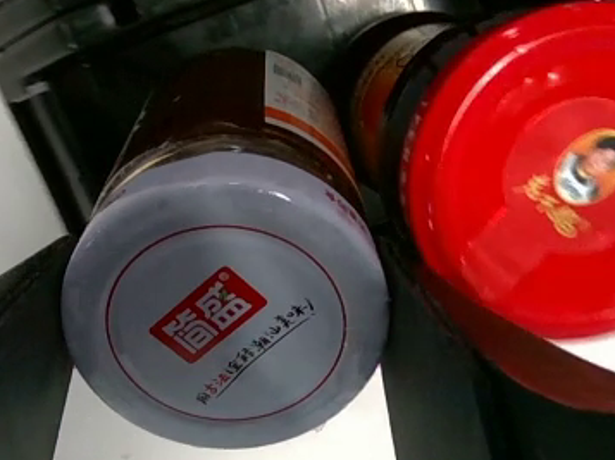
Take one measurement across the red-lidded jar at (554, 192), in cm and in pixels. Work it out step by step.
Physical size ≈ 6.3 cm
Endpoints: (542, 10), (565, 338)
Apparent size = √((565 - 542)² + (338 - 10)²) = 329 px
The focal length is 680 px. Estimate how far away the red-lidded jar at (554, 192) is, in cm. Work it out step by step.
Depth = focal length × physical size / apparent size = 680 × 6.3 / 329 = 13.0 cm
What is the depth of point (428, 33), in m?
0.174
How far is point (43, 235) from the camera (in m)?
0.265
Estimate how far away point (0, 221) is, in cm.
26.3
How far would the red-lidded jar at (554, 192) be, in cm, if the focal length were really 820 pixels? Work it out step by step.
Depth = focal length × physical size / apparent size = 820 × 6.3 / 329 = 15.7 cm
